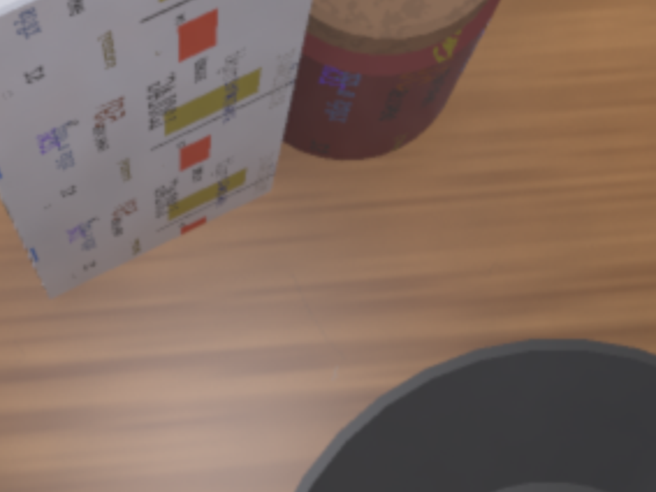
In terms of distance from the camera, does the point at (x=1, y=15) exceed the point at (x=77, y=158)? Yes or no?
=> no
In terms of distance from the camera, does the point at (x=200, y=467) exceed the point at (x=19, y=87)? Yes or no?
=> yes
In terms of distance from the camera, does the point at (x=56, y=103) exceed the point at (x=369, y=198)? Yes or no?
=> no
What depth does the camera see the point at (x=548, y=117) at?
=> From the lens, the point at (x=548, y=117) is about 459 mm away.
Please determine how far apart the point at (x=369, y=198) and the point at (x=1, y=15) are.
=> As the crow flies, the point at (x=369, y=198) to the point at (x=1, y=15) is 224 mm.
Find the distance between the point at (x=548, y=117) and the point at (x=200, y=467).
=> distance from the point at (x=548, y=117) to the point at (x=200, y=467) is roughly 140 mm
